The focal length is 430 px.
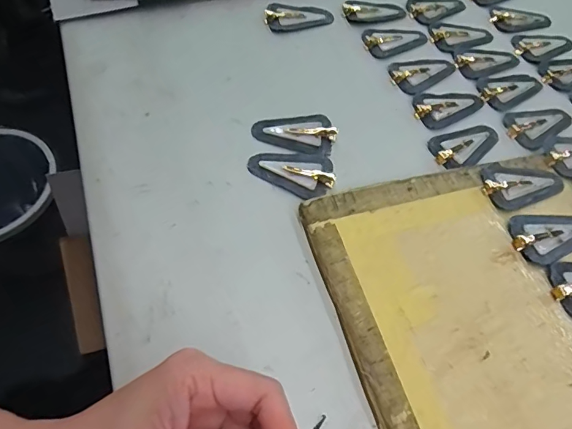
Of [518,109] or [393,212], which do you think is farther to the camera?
[518,109]

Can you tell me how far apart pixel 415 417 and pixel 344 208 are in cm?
14.8

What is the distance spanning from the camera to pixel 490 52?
1.425ft

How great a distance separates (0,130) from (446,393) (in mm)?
1014

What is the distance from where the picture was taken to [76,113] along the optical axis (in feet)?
1.202

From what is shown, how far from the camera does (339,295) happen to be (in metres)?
0.291

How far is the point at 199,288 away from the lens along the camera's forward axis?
0.302 meters

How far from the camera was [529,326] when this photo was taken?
28.3 centimetres

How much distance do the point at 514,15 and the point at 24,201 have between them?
1.058 meters

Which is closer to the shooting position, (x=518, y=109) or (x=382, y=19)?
(x=518, y=109)

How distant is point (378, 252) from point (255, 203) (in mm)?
100

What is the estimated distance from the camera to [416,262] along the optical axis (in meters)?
0.304

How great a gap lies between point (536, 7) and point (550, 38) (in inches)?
2.21

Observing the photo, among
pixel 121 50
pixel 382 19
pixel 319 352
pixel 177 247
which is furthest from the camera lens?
pixel 382 19

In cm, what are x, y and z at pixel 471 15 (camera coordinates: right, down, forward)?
(20.4, -21.9, 46.4)

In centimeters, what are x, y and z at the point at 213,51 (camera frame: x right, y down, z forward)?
(-6.9, -15.5, 41.4)

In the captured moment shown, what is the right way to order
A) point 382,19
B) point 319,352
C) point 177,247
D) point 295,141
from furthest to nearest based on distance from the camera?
point 382,19
point 295,141
point 177,247
point 319,352

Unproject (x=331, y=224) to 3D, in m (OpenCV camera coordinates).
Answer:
(0.034, 0.008, 0.316)

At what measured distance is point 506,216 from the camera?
1.064ft

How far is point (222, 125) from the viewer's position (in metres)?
0.369

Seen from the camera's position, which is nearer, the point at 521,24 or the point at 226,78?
the point at 226,78

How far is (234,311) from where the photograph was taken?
294 millimetres

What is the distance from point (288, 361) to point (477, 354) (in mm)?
123
